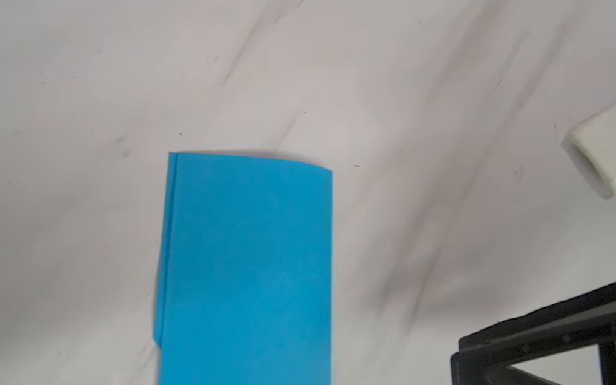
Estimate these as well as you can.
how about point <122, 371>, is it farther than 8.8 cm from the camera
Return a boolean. True
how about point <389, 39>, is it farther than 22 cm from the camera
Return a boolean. True
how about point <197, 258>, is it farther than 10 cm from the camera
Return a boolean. True
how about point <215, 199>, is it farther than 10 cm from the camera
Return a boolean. True
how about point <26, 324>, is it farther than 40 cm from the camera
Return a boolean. False
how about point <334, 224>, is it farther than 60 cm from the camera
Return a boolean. False
